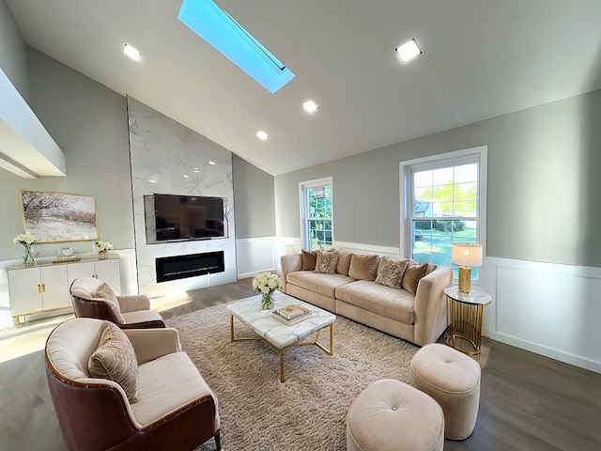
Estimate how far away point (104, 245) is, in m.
3.867
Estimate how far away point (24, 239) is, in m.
3.365
